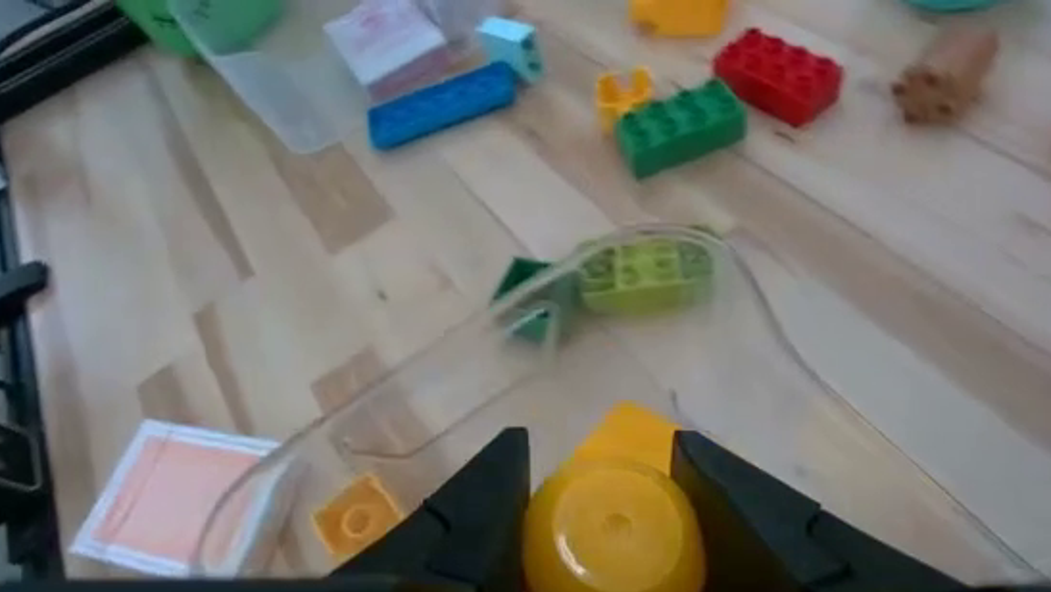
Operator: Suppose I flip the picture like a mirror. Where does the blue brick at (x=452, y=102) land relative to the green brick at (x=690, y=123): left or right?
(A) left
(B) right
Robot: B
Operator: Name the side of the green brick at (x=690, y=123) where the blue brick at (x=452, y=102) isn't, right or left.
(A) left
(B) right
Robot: B
